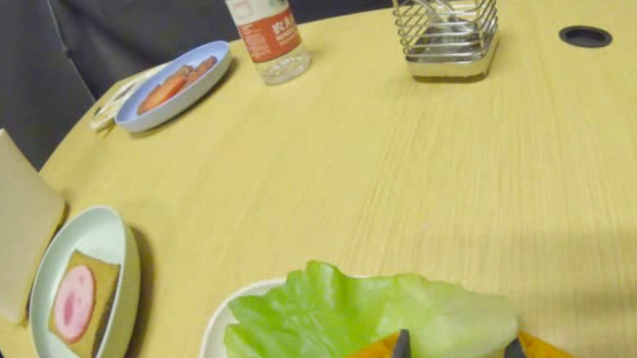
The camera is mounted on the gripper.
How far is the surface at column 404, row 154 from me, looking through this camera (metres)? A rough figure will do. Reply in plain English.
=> In camera coordinates, the surface at column 404, row 154 has a depth of 0.25 m.
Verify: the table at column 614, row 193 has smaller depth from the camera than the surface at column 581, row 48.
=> Yes
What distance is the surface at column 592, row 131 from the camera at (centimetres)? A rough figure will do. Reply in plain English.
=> The surface at column 592, row 131 has a depth from the camera of 20 cm.
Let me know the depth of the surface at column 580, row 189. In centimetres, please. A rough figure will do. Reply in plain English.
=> In camera coordinates, the surface at column 580, row 189 has a depth of 17 cm.
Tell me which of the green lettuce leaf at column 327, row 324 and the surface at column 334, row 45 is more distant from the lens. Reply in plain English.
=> Of the green lettuce leaf at column 327, row 324 and the surface at column 334, row 45, the camera is farther from the surface at column 334, row 45.
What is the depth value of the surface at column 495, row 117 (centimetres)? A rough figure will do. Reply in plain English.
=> Relative to the camera, the surface at column 495, row 117 sits at a depth of 25 cm.
